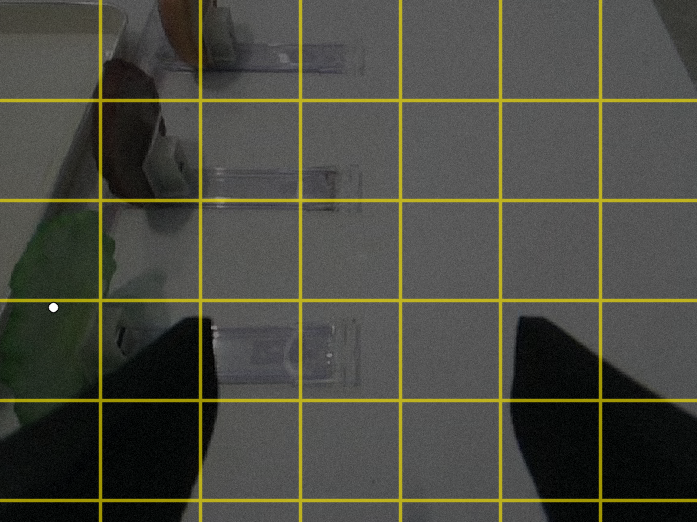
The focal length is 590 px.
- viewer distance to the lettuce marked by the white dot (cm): 27.3
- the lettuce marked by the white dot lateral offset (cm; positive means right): -14.2
